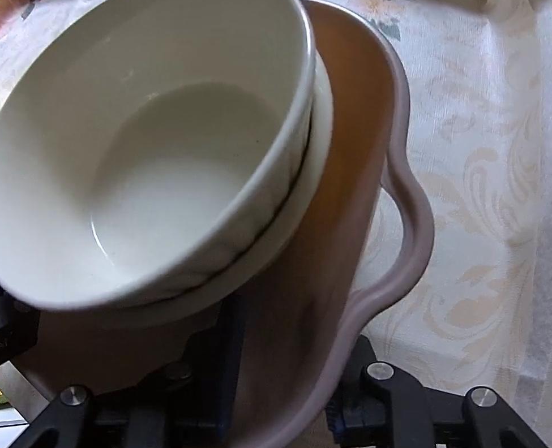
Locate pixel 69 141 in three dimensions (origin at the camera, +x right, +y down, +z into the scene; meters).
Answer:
(-0.083, -0.033, 0.119)

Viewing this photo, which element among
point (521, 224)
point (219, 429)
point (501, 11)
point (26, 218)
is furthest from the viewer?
point (501, 11)

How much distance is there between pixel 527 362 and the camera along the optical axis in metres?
0.096

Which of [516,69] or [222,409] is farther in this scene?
[516,69]

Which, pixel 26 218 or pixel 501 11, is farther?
pixel 501 11

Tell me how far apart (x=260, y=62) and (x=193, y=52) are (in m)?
0.031

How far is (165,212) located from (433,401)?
0.102 m

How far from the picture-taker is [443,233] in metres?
0.139

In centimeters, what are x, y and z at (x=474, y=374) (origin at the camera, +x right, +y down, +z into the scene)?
(8.1, 6.2, 11.7)

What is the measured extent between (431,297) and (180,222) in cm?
10.3

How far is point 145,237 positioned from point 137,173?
27mm

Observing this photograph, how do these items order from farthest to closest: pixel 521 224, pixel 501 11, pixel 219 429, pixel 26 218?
pixel 501 11 → pixel 521 224 → pixel 26 218 → pixel 219 429

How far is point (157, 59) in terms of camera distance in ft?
0.407

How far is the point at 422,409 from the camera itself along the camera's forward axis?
6.3cm

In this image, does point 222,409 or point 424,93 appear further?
point 424,93

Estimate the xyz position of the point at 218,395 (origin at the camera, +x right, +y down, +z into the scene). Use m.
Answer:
(-0.013, 0.040, 0.072)

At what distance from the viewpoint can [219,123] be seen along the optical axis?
0.406ft

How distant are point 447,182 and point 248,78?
0.099 meters

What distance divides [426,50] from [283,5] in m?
0.129

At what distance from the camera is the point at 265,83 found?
0.116 meters

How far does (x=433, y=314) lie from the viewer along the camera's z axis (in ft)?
0.425

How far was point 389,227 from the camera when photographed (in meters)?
0.142

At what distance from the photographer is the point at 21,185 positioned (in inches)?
3.88
